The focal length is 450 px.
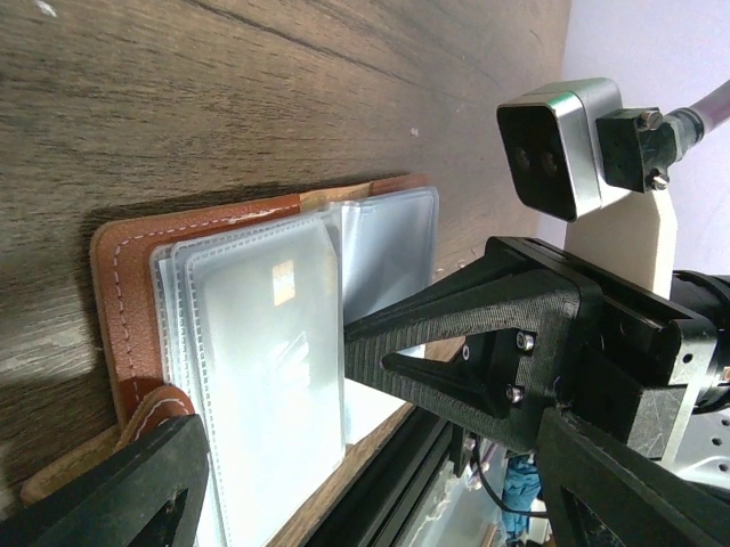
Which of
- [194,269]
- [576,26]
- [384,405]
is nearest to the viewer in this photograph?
[194,269]

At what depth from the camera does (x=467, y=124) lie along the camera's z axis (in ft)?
0.885

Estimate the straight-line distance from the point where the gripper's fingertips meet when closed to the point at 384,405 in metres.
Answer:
0.104

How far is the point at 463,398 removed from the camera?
15.7 centimetres

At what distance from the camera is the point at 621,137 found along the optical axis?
132 mm

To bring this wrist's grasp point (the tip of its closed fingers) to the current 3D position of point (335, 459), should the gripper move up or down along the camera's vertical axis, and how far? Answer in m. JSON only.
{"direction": "down", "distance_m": 0.031}

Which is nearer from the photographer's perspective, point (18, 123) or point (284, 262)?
point (18, 123)

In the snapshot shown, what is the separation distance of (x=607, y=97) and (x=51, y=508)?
0.165m

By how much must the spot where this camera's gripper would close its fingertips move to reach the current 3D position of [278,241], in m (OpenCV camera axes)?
(-0.024, -0.044, 0.020)

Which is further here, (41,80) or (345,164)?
(345,164)

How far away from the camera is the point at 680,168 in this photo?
1.924 feet

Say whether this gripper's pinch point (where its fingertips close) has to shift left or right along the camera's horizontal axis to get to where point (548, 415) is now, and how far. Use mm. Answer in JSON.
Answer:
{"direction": "right", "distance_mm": 35}

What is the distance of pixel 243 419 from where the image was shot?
0.373ft

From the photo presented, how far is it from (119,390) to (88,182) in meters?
0.040

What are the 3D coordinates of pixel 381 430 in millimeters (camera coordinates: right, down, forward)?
(6, 79, 231)

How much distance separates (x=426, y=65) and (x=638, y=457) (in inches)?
7.16

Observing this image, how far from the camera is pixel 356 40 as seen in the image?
0.148 meters

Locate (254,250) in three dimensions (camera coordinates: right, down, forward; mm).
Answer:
(-28, -7, 107)

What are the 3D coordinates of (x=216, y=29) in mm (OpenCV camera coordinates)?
(-34, -55, 98)

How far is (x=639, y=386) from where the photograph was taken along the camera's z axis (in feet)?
0.416

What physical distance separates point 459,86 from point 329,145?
134mm

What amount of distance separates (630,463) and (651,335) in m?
0.076

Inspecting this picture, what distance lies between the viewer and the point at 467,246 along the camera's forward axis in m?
0.316

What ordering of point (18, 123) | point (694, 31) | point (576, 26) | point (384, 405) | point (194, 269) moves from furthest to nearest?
point (576, 26), point (694, 31), point (384, 405), point (194, 269), point (18, 123)

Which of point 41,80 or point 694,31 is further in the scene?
point 694,31

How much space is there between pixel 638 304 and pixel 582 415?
0.137 ft

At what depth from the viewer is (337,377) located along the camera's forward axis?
0.502 ft
